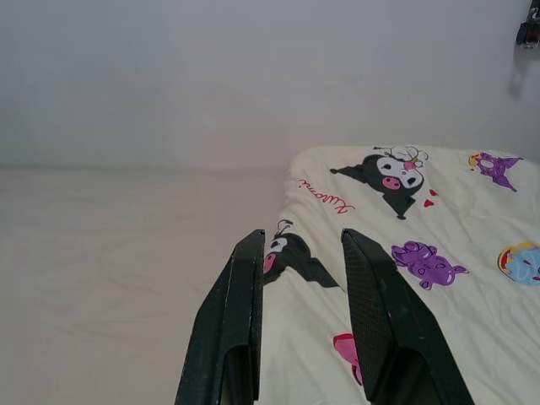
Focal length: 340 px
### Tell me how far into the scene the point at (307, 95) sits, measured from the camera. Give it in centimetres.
87.8 cm.

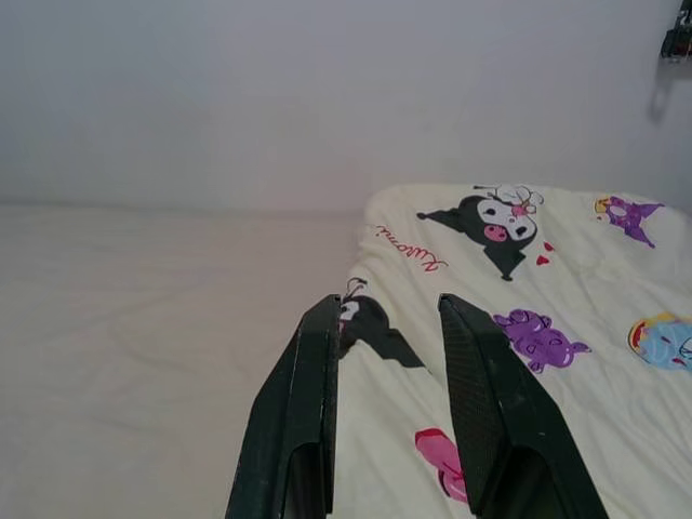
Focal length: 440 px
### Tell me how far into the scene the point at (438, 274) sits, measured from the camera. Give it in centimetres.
68.2 cm.

